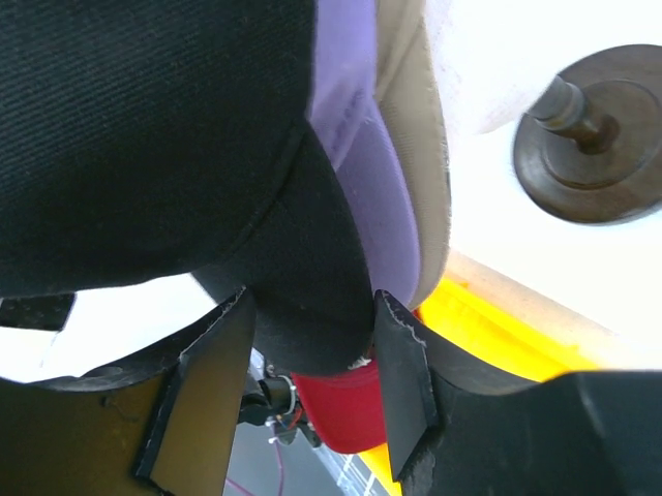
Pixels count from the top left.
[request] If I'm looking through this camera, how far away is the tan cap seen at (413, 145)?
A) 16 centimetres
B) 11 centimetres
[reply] B) 11 centimetres
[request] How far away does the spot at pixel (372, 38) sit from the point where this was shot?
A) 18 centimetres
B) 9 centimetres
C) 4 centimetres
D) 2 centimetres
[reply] B) 9 centimetres
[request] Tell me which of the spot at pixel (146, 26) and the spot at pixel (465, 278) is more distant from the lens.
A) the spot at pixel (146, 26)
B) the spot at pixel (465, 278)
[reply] B) the spot at pixel (465, 278)
